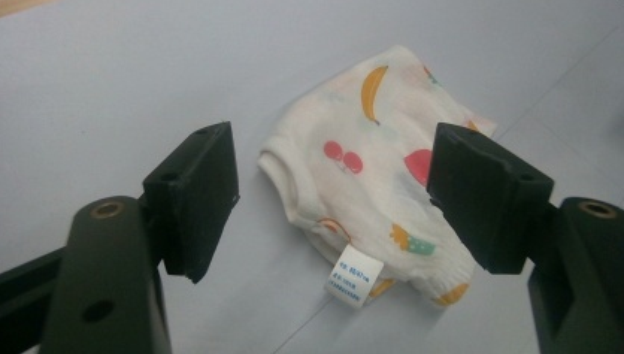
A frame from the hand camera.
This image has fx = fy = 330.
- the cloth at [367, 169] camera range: 20.9 centimeters
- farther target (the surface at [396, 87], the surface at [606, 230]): the surface at [396, 87]
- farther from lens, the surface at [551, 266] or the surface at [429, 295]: the surface at [429, 295]
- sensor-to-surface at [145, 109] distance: 21.5 centimeters
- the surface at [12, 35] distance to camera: 22.8 centimeters
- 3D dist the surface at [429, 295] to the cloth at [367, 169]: 8.2 centimeters
